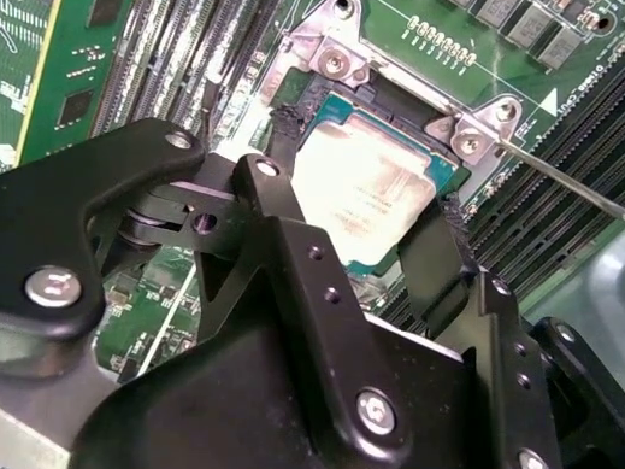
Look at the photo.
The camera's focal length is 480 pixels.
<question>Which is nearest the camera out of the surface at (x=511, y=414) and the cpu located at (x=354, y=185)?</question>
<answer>The surface at (x=511, y=414)</answer>
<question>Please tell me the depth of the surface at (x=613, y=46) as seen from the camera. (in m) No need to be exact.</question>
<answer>About 0.13 meters</answer>
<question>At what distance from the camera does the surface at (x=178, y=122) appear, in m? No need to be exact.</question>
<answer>About 0.15 meters</answer>
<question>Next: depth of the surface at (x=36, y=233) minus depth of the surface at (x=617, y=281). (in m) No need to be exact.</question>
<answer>About -0.09 meters</answer>
